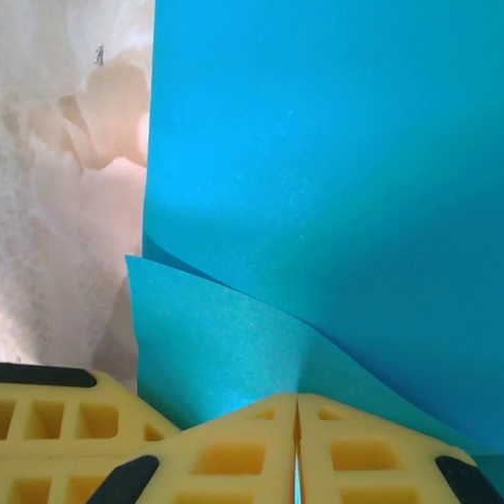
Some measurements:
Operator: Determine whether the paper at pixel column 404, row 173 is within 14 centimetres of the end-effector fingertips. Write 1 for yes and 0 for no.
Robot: 1
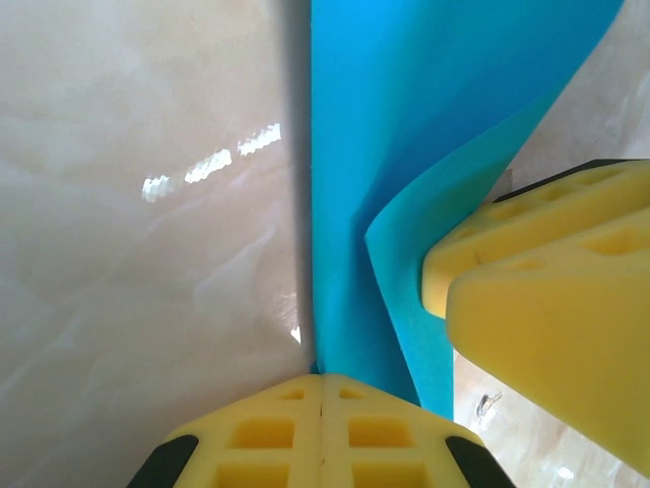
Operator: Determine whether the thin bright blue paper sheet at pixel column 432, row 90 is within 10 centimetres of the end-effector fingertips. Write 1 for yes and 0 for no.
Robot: 1
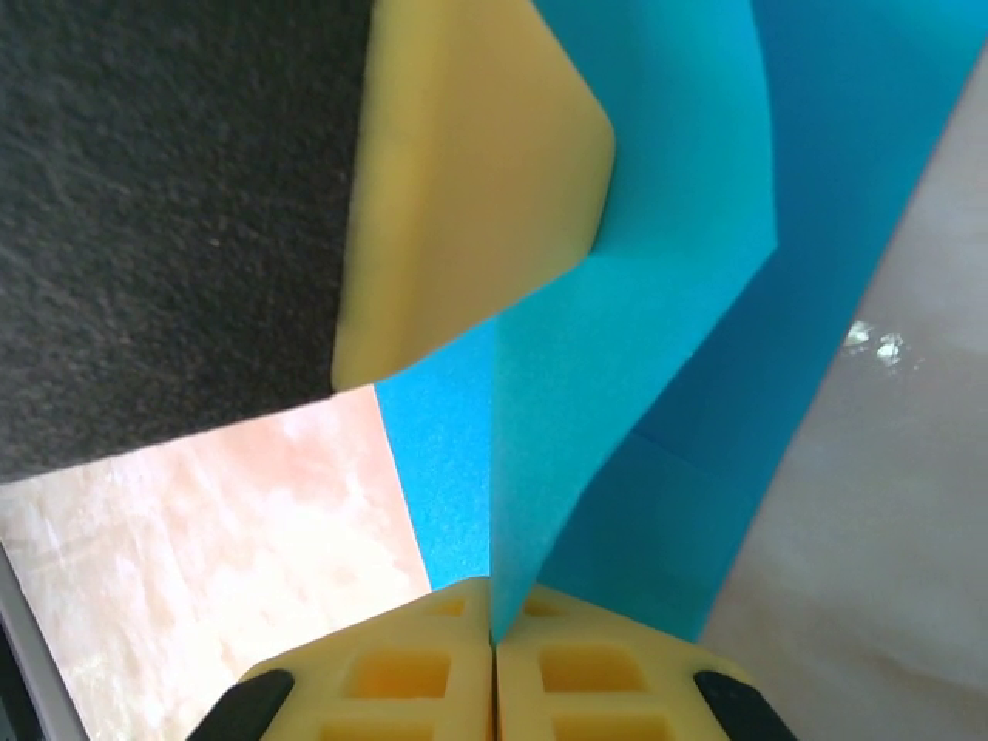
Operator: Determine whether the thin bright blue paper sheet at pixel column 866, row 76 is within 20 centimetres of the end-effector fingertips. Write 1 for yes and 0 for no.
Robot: 1
